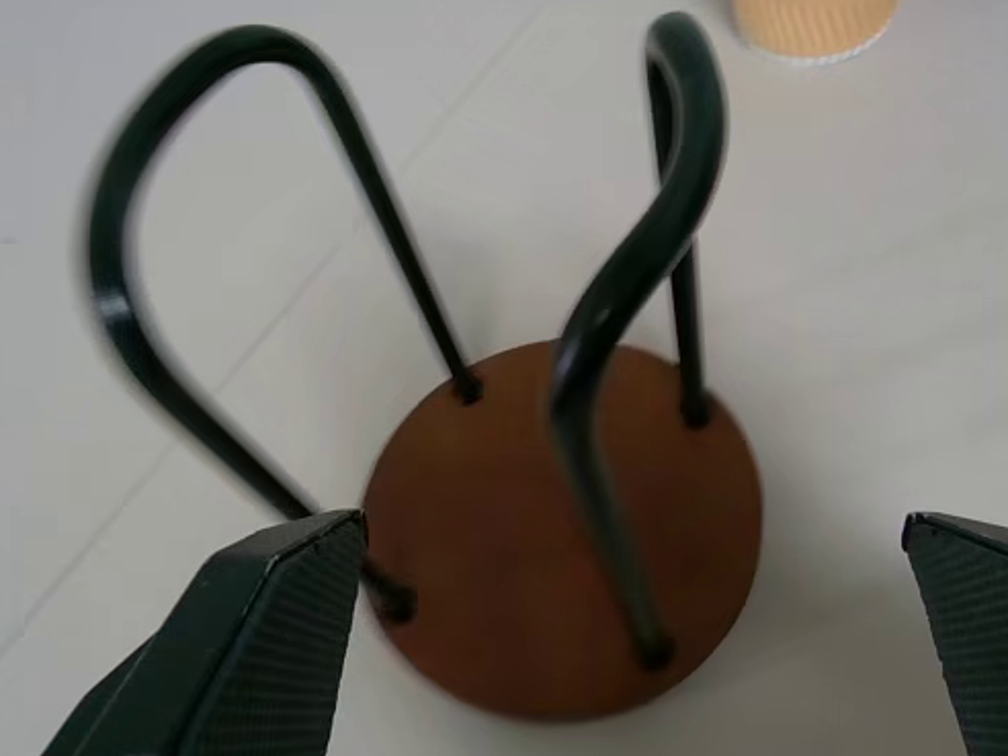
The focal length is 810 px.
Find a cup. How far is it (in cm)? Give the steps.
Location: (816, 13)
Edge pixels: (736, 21), (890, 21)
Apparent size = 890 - 736 = 154 px
Real size: about 5.4 cm
Distance from the camera = focal length * real size / apparent size = 810 * 5.4 / 154 = 28.4 cm
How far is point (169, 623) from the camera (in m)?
0.069
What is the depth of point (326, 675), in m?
0.089
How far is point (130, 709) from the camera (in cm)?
6.1
